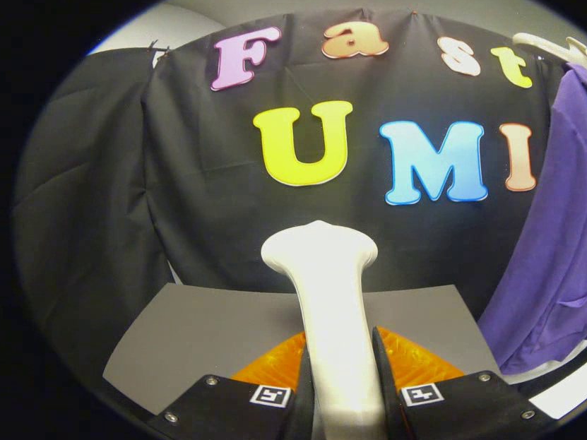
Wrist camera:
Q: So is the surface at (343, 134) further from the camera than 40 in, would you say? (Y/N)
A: N
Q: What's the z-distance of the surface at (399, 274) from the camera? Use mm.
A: 752 mm
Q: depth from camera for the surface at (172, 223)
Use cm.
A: 77.4 cm
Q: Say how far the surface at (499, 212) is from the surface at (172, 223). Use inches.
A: 47.0 in
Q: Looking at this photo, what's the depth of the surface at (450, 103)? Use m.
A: 0.536 m
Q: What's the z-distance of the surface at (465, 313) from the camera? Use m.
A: 0.230 m
